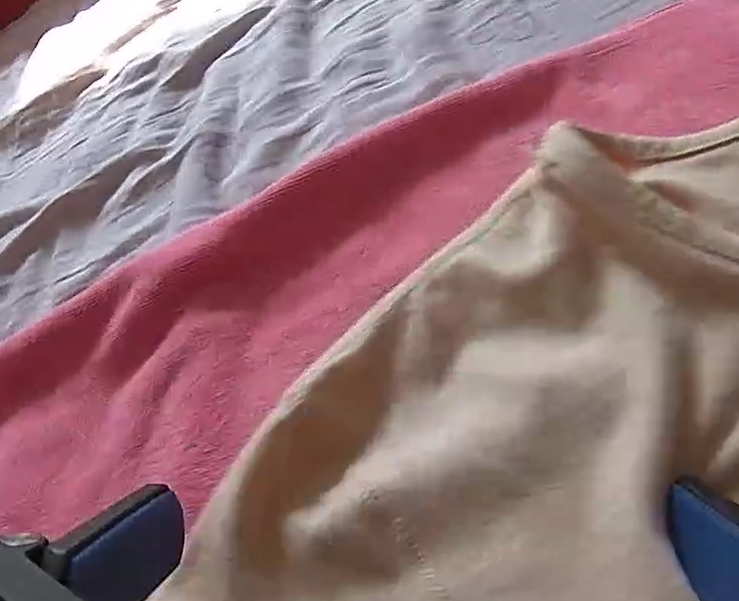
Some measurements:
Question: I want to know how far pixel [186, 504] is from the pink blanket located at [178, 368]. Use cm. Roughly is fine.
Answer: 5

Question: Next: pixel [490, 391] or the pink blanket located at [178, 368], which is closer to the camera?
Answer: pixel [490, 391]

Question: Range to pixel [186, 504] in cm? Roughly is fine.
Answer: 18

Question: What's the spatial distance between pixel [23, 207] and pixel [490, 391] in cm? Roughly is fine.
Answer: 26

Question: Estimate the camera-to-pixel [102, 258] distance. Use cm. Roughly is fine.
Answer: 28

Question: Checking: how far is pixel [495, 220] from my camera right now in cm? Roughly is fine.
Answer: 20

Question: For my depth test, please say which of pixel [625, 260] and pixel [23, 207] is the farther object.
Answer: pixel [23, 207]

